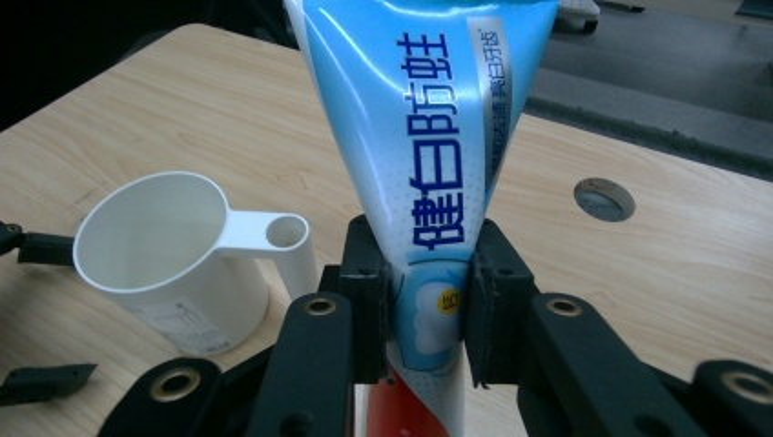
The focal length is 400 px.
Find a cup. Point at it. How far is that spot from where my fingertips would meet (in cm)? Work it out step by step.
Where the fingertips would meet: pixel (417, 241), depth ~ 11.2 cm
Cup: pixel (159, 259), depth ~ 24.7 cm
Forward = object depth - fingertip depth = 24.7 - 11.2 = 13.5 cm
Right of the fingertips ~ -15.0 cm
Down from the fingertips ~ 1.9 cm
Straight-line distance = sqrt(forward**2 + right**2 + down**2) = sqrt(13.5**2 + (-15.0)**2 + 1.9**2) = 20.3 cm
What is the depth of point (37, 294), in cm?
28.7
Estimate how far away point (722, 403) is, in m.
0.053
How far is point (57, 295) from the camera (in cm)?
28.8
